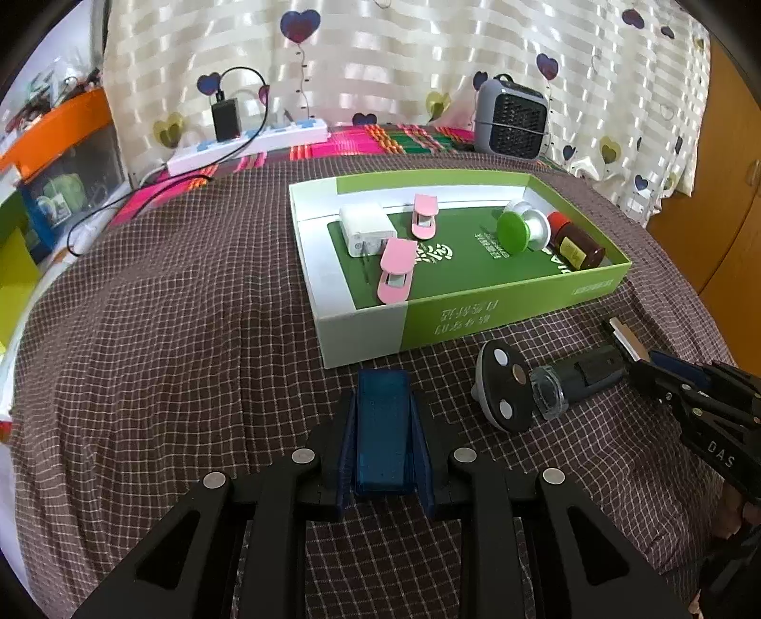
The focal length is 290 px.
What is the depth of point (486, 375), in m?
0.120
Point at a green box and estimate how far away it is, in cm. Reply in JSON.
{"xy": [466, 265], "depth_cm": 19.4}
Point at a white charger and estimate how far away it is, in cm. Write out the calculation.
Location: (365, 226)
Endpoints: (342, 232), (393, 225)
Apparent size = sqrt((393 - 342)**2 + (232 - 225)**2) = 51 px
Physical size ~ 3.4 cm
Depth = focal length * physical size / apparent size = 290 * 3.4 / 51 = 19.3 cm
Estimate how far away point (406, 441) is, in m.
0.104
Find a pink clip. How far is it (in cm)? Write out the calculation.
Location: (397, 261)
Endpoints: (381, 269), (411, 274)
Apparent size = sqrt((411 - 381)**2 + (274 - 269)**2) = 30 px
Physical size ~ 1.6 cm
Depth = focal length * physical size / apparent size = 290 * 1.6 / 30 = 15.5 cm
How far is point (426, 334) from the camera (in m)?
0.140
